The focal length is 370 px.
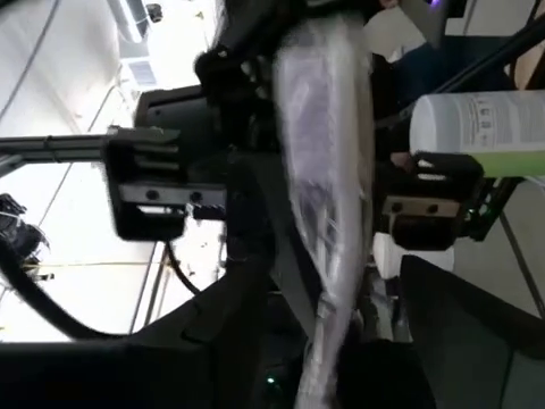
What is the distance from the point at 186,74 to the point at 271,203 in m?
4.181

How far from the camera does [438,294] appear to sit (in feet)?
0.256

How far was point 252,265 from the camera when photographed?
0.317 feet

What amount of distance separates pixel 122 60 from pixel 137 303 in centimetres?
233.3

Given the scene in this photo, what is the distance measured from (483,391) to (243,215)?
0.121m

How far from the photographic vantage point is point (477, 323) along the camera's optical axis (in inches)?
2.52

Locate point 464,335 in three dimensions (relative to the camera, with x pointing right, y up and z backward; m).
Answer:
(0.037, -0.025, -0.068)

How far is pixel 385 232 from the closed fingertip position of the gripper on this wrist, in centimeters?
10.4

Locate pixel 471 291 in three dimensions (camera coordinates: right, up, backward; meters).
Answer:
(0.043, -0.019, -0.076)

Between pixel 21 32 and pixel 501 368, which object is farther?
pixel 21 32

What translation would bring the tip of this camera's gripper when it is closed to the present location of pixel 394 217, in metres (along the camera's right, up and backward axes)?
(0.048, 0.012, -0.090)

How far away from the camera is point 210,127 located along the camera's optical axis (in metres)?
0.249

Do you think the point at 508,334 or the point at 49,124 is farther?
the point at 49,124

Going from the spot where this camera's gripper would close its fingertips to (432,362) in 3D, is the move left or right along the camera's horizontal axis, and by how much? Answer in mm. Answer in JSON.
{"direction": "right", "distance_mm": 18}

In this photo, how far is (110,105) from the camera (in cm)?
359.0

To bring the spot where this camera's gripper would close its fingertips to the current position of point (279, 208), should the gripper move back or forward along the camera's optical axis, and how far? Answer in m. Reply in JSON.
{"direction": "forward", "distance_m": 0.038}

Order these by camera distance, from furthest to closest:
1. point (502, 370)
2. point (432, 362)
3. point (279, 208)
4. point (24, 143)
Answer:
point (24, 143) → point (279, 208) → point (432, 362) → point (502, 370)

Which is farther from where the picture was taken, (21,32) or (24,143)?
(21,32)

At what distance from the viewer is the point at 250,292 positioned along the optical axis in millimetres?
83

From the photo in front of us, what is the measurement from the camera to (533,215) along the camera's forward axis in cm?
187.2

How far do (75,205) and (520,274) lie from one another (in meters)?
3.049

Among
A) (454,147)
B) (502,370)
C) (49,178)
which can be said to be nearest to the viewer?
(502,370)

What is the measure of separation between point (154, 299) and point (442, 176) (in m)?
3.321

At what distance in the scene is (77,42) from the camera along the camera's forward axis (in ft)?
10.416

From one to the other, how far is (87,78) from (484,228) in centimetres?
346.6

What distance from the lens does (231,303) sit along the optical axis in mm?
74

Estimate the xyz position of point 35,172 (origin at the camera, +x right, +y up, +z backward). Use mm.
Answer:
(-1575, 216, -2583)
